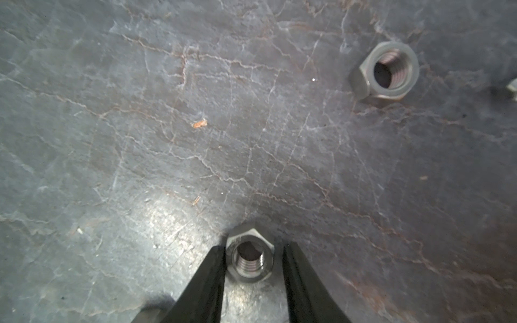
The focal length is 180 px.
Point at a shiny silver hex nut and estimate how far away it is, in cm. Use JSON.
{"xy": [385, 76], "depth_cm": 9.3}
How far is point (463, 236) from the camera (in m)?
0.10
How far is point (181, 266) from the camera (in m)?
0.10
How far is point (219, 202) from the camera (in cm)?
10.0
